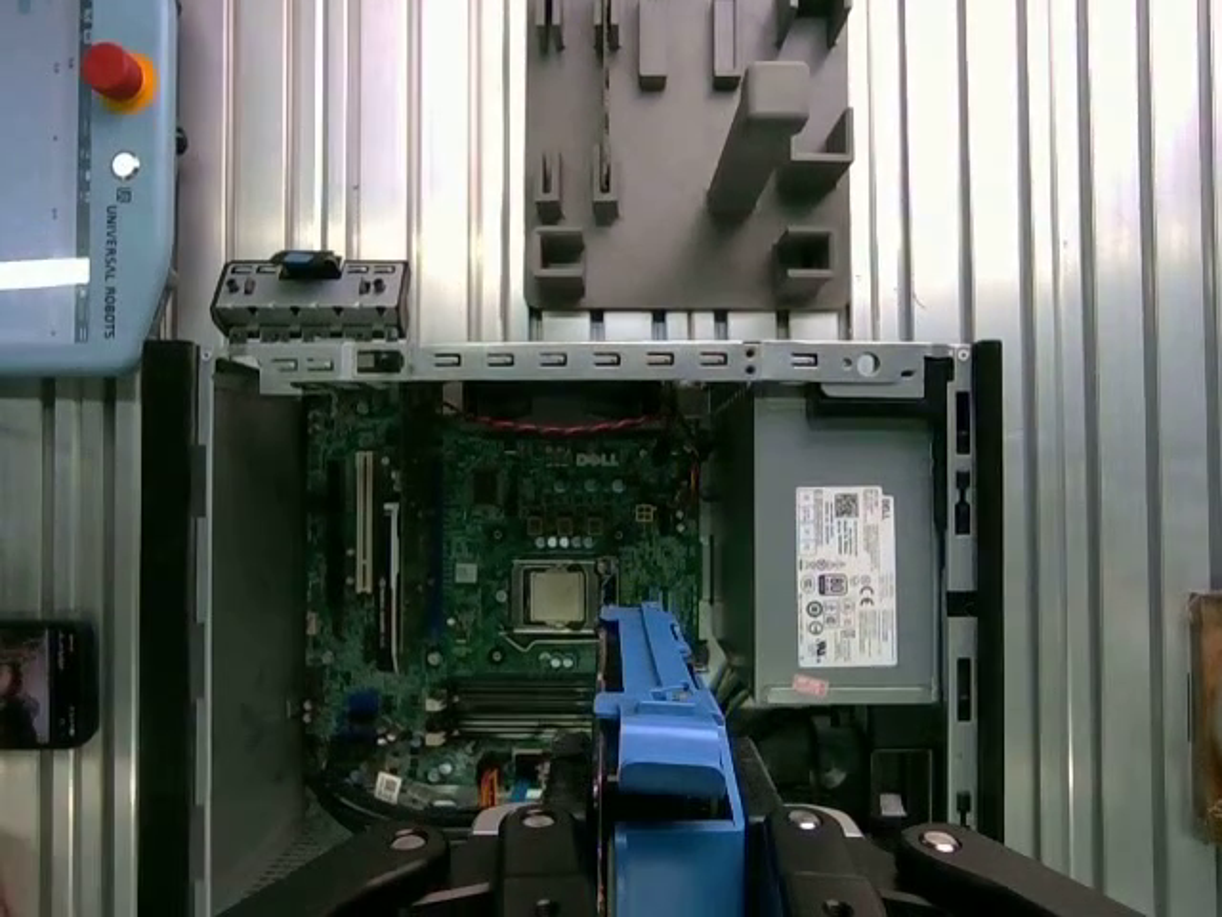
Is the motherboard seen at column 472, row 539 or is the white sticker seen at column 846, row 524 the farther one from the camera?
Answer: The motherboard
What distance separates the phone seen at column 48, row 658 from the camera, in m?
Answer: 0.466 metres
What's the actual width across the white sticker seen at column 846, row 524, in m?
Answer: 0.042 metres
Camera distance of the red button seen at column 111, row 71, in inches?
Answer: 16.7 inches
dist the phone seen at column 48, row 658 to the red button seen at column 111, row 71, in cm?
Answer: 35.3 centimetres
